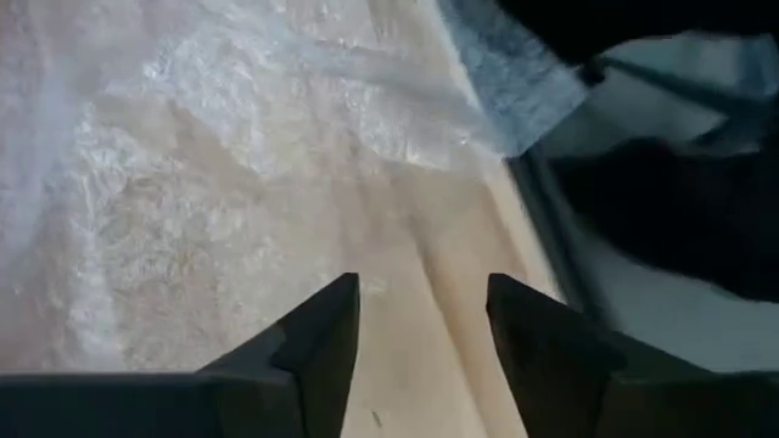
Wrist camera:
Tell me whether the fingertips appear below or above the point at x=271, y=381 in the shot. Above
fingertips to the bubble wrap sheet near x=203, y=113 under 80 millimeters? No
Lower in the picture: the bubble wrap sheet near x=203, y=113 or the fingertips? The fingertips
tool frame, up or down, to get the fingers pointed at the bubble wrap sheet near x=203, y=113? Up
